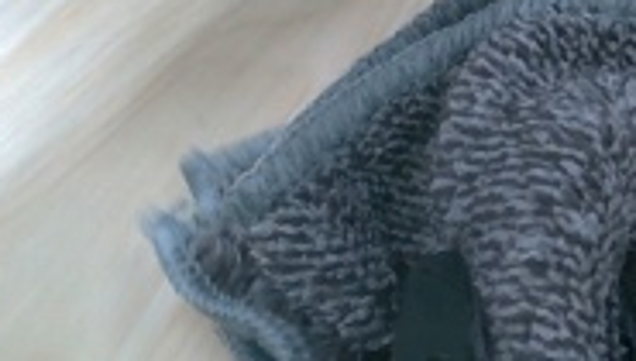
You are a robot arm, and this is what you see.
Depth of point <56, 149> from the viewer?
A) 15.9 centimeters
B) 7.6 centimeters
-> A
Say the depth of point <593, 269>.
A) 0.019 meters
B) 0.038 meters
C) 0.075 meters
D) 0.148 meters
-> C
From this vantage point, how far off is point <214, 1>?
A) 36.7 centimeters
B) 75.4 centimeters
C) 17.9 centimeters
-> C
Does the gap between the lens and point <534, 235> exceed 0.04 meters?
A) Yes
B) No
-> A
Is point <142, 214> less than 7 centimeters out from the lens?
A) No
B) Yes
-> A
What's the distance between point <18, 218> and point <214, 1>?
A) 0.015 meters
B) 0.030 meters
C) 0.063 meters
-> C
